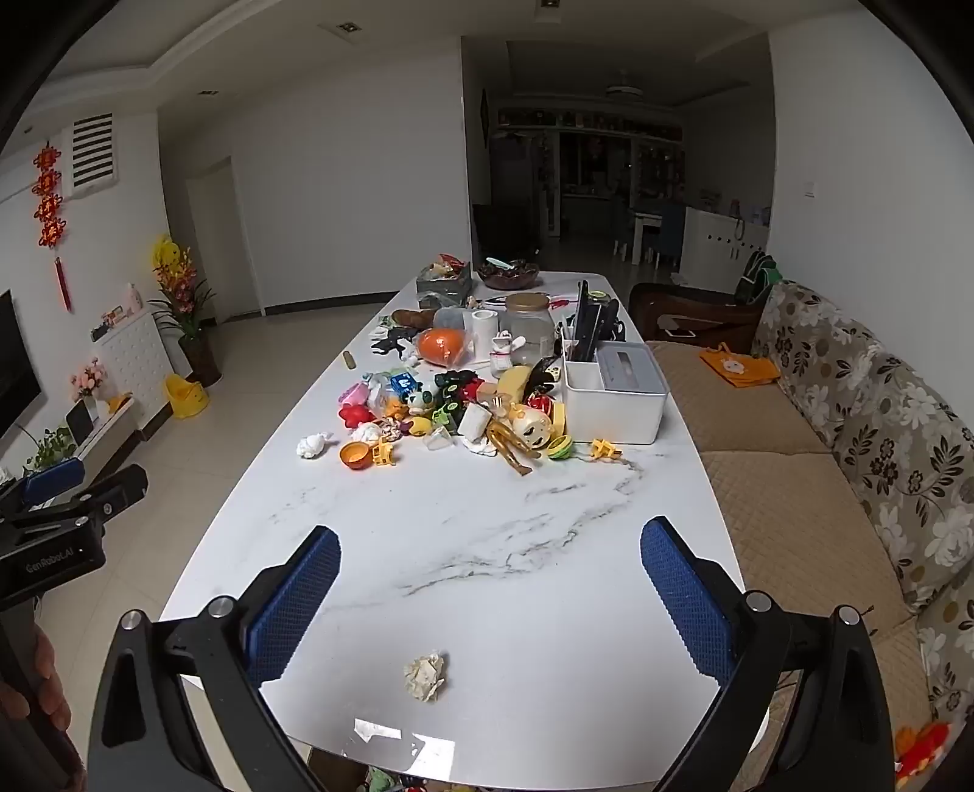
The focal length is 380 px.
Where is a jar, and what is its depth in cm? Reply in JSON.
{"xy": [525, 317], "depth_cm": 75.4}
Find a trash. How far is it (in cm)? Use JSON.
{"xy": [424, 675], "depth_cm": 31.7}
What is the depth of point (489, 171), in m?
3.876
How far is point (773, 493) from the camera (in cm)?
91.4
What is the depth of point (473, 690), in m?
0.311
